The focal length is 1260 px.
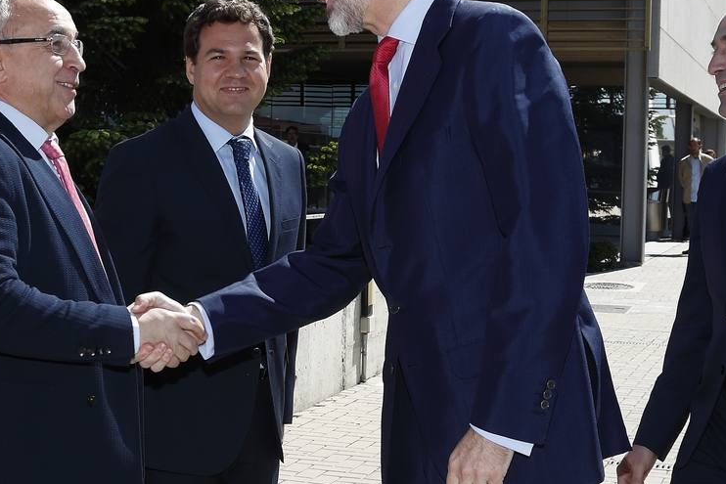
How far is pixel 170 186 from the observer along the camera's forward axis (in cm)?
377

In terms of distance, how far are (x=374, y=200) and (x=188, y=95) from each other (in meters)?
12.4

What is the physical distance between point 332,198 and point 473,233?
3.14 ft

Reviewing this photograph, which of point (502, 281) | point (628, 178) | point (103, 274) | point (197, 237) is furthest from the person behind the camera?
point (628, 178)

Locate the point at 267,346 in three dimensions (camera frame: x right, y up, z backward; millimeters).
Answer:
(-290, -318, -3801)

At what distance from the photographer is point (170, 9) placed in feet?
46.9

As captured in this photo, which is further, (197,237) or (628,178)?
(628,178)

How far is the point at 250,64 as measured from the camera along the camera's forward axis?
399cm

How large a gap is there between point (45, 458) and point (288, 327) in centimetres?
87

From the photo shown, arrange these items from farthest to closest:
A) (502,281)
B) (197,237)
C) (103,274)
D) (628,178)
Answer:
(628,178), (197,237), (103,274), (502,281)

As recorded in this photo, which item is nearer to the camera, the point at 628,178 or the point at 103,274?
the point at 103,274

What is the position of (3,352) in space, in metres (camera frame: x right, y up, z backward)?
(-0.83, -0.26, -2.84)

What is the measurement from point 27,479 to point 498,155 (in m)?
1.31

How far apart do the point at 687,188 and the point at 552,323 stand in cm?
2294

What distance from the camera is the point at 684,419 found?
368cm

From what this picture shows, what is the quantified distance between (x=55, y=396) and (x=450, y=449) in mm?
940

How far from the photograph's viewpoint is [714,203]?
363cm

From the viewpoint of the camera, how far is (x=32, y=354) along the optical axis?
2.83 meters

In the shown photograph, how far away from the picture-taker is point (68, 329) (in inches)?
112

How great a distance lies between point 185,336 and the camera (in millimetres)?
3291

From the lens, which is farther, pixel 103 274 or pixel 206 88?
pixel 206 88

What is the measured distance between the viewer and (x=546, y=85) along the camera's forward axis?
2.73 metres

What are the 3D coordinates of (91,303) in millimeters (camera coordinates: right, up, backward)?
(-645, -147, -2947)
